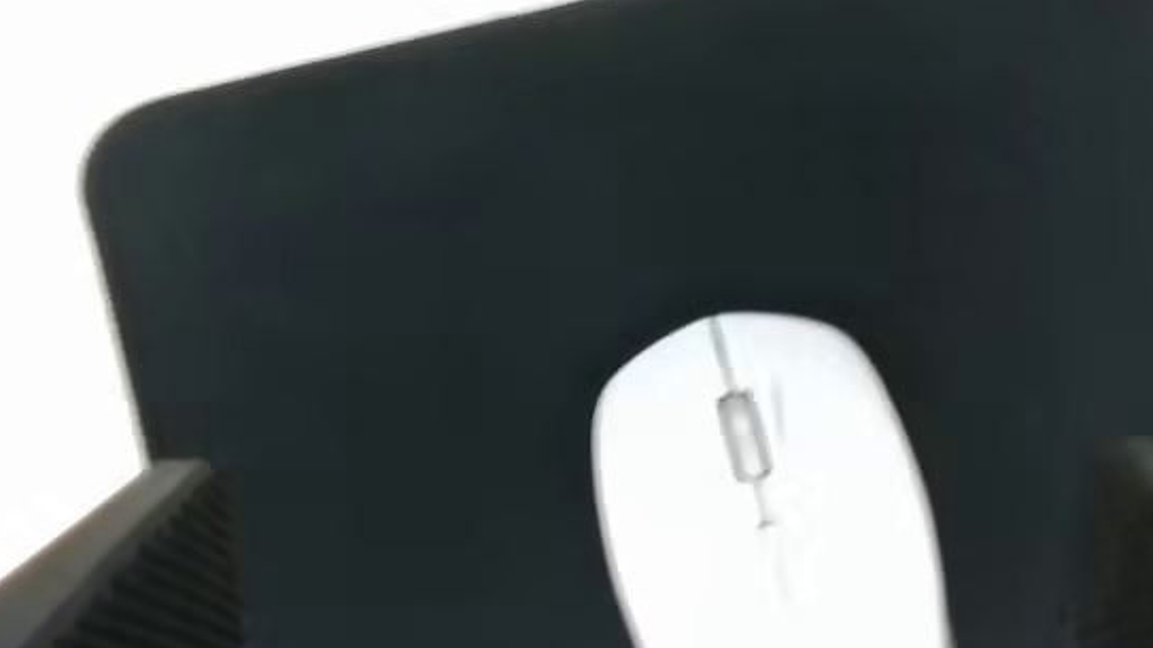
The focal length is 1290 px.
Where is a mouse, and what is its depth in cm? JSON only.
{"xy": [767, 523], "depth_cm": 23.8}
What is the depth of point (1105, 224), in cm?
25.1
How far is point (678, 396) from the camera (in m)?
0.240
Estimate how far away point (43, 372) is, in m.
0.241
